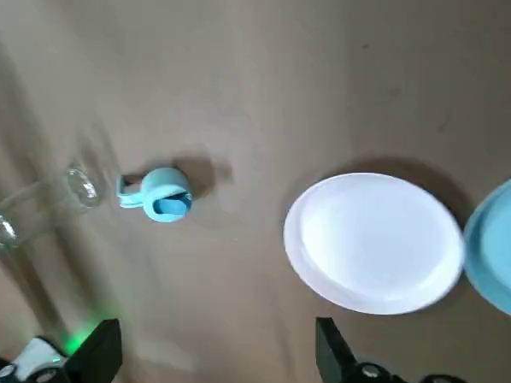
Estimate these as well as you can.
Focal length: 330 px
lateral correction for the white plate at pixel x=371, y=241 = Right.
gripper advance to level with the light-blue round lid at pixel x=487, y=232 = 6.4 inches.
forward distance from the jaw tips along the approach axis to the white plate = 8.6 inches.
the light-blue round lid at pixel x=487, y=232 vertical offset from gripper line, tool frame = Up: 0.4 inches.
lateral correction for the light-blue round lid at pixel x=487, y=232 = Right: 9.7 inches.
